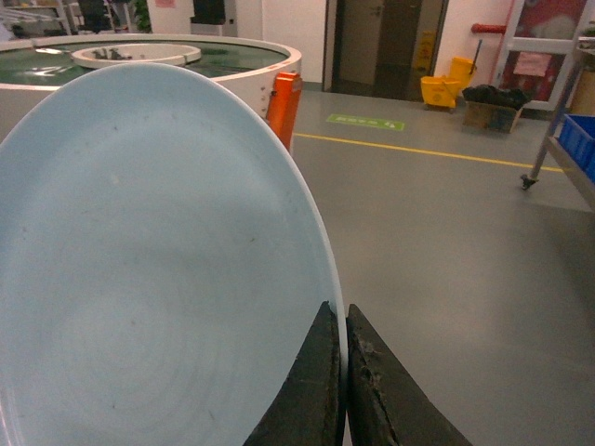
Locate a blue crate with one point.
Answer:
[575,139]

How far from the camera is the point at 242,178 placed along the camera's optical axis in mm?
121

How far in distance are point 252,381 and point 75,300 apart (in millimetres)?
85

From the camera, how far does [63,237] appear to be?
0.154m

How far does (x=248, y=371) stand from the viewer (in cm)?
11.6

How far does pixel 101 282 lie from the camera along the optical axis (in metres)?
0.147

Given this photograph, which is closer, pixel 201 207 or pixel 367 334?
pixel 367 334

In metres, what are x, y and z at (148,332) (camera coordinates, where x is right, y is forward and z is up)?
(-0.056, 0.134, -0.037)

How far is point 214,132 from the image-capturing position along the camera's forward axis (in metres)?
0.126

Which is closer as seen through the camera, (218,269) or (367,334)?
(367,334)

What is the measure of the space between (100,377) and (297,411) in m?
0.108

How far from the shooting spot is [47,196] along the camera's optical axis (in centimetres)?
15.5

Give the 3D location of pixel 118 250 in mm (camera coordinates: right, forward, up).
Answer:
(-72, 146, -8)

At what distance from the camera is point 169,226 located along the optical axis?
137 millimetres

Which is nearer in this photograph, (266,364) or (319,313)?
(319,313)

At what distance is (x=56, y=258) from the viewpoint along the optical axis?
0.504 ft

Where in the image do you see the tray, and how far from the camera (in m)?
[159,269], 0.137 m

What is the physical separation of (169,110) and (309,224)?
7.3 centimetres
